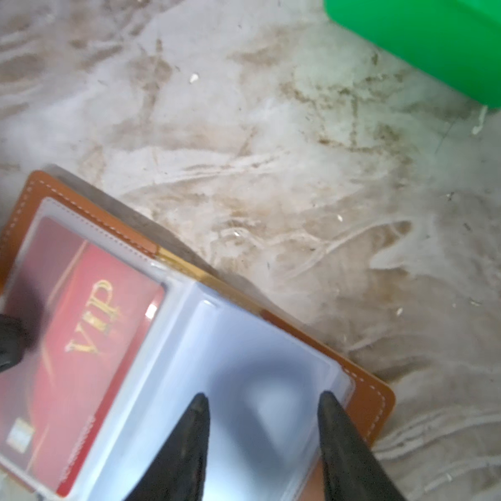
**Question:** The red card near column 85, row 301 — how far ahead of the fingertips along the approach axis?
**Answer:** 2.2cm

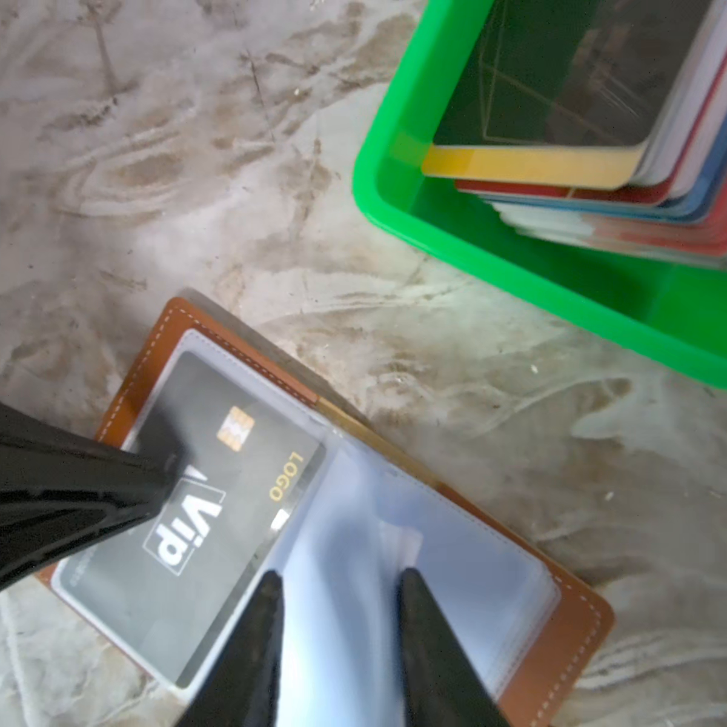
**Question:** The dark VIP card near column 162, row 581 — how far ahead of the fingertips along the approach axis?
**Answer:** 2.3cm

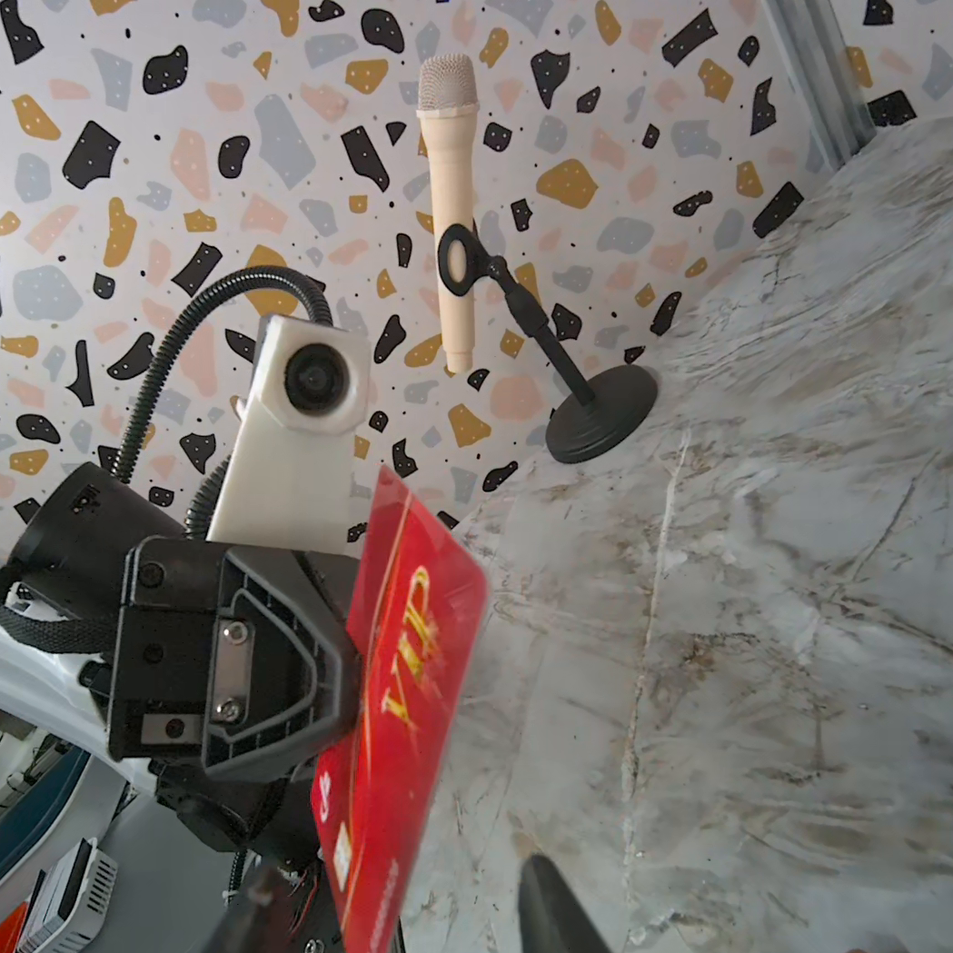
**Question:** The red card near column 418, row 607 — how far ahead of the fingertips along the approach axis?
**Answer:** 2.6cm

